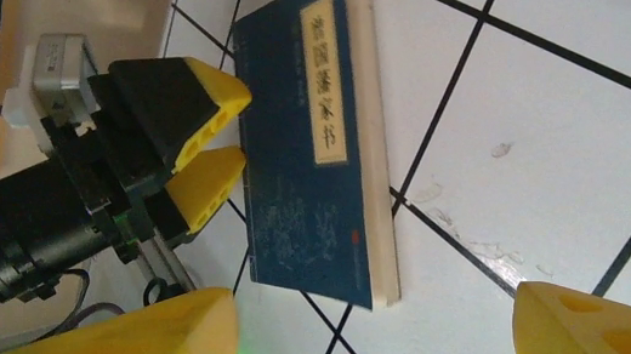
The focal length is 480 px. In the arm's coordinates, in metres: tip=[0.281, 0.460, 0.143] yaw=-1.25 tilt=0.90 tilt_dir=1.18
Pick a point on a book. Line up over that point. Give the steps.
Book: pixel (319, 220)
Spot straight below the gripper: (598, 235)
Gap right in the image ≈ -0.151 m
Gap up in the image ≈ -0.003 m
Image right, in the arm's axes = (cos(yaw), sin(yaw)) = (cos(-1.25), sin(-1.25)) = (0.315, -0.949)
Image up, in the arm's axes = (-sin(yaw), cos(yaw)) = (0.949, 0.315)
Move = gap right · image right + gap up · image up = -0.151 · (0.315, -0.949) + (-0.003) · (0.949, 0.315) = (-0.050, 0.142) m
New position = tip + move = (0.281, 0.460) + (-0.050, 0.142) = (0.231, 0.602) m
Distance to move = √((-0.050)² + 0.142²) = 0.151 m
Already lined up (within 0.02 m)? 0.151 ≥ 0.02, so no
